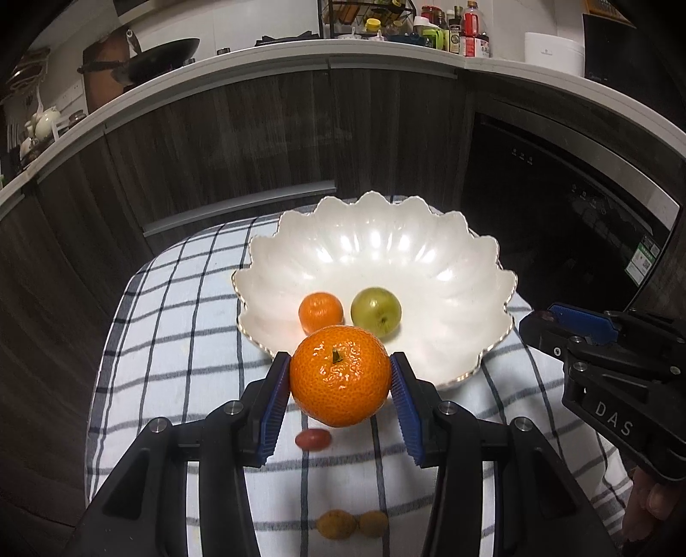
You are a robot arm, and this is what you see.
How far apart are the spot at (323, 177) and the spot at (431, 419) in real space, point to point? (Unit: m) Around 0.685 metres.
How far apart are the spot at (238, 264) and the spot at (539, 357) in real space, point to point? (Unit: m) Around 0.403 metres.
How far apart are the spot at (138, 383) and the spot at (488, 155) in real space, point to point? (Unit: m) Around 0.858 metres.
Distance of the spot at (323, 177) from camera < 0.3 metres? No.
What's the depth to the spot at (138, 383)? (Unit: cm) Around 22.4 centimetres.
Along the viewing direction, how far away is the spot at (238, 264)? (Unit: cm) Around 35.7 centimetres.
